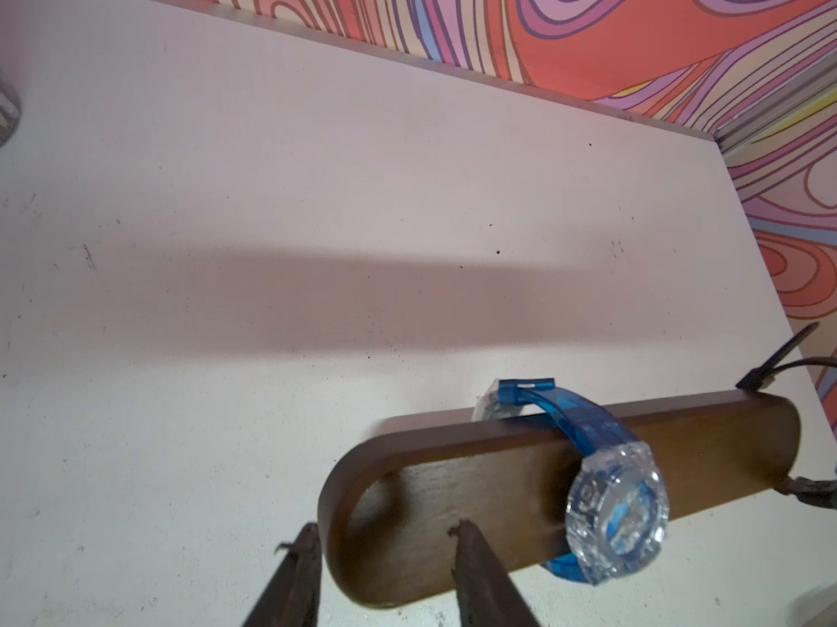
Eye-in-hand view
Where does the translucent blue watch at column 617, row 498 sit, left or right, with respect to the gripper?
right
Tell me the along-axis distance from the gripper's tips to the translucent blue watch at column 617, row 498. I need it in cm.
1.8
